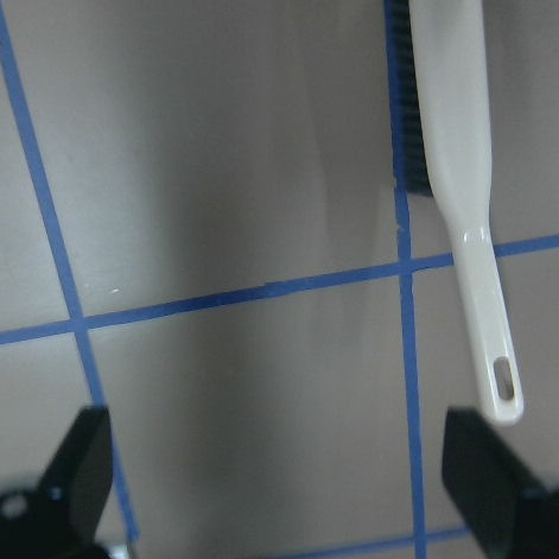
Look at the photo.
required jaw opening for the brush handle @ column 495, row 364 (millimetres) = 23
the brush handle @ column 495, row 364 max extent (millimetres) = 122
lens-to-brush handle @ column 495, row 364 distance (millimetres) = 339
